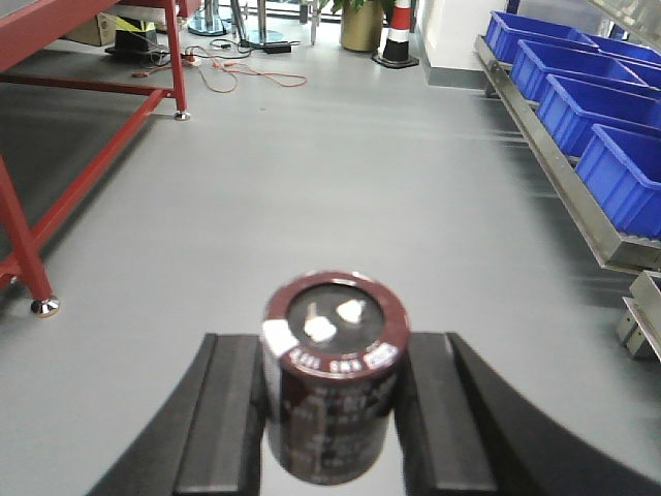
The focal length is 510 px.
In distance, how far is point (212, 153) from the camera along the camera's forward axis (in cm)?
224.6

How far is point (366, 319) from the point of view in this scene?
11.3cm

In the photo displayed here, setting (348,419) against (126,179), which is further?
(126,179)

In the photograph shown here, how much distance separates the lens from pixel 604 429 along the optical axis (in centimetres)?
132.9

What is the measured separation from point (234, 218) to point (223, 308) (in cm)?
44.2

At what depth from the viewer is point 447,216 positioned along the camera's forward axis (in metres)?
1.986

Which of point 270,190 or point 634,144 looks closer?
point 634,144

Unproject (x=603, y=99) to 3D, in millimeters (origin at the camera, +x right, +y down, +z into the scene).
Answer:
(995, -476, 1863)

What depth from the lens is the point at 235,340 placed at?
0.393ft

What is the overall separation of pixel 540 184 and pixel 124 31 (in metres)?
2.322

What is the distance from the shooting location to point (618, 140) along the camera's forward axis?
1537mm

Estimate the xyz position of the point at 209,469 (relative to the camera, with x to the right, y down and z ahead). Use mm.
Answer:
(-19, 39, 83)

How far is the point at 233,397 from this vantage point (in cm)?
10.2

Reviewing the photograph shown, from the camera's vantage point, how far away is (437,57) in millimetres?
2774

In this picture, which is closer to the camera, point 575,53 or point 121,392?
point 121,392

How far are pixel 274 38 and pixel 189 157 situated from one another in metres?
1.310

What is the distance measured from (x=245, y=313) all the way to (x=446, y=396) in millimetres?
1496

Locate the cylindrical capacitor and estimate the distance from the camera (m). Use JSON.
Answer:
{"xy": [334, 362], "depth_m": 0.104}
